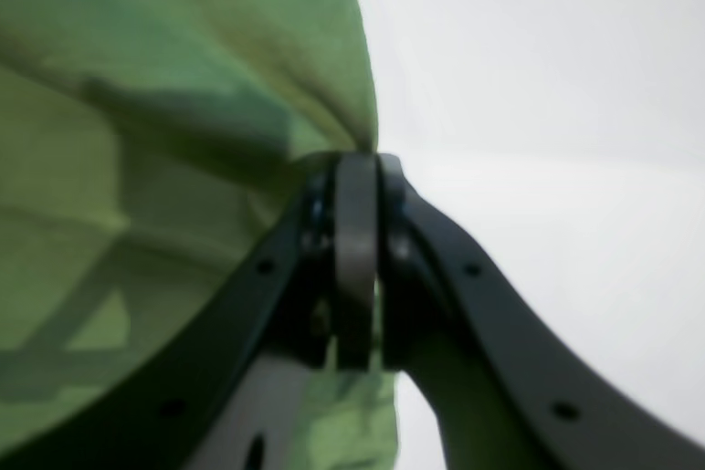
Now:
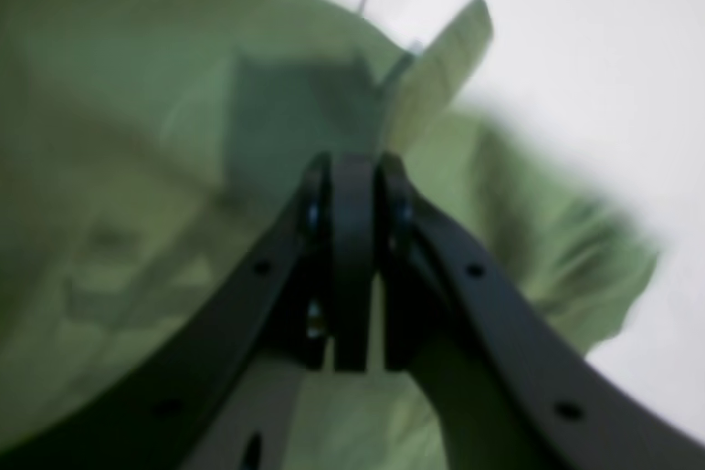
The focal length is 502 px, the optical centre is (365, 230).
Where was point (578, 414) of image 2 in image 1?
on the gripper
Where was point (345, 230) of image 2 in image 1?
moved
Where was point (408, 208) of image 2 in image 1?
on the gripper
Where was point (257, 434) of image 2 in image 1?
on the gripper
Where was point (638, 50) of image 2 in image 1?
hidden
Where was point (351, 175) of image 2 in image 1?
on the gripper
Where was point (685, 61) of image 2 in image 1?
hidden
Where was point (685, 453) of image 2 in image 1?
on the gripper
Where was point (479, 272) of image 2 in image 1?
on the gripper
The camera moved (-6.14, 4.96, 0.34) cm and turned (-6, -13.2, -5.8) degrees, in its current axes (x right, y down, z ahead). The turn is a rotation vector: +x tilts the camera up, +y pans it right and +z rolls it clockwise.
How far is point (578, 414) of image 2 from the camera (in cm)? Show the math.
Match in image 1: it moves with the camera, so can't triangulate
Estimated depth ≈ 5.8 cm
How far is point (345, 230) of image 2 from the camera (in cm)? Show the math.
Match in image 1: it moved, so can't triangulate
Estimated depth ≈ 8.9 cm
